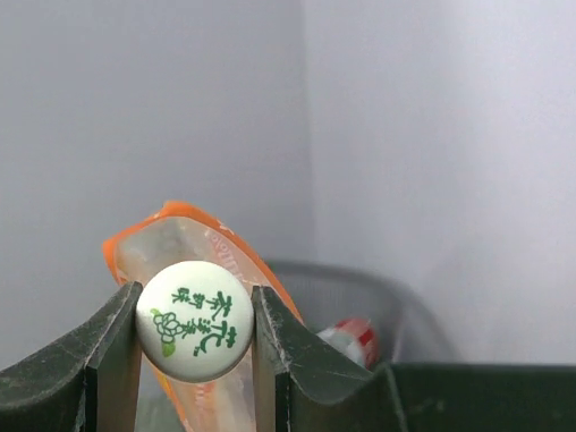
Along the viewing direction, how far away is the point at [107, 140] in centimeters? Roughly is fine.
65 centimeters
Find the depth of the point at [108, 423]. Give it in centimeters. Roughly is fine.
9 centimeters
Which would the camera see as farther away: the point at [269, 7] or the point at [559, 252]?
the point at [269, 7]
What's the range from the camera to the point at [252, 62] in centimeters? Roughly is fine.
69 centimeters
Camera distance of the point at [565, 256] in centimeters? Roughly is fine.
38 centimeters
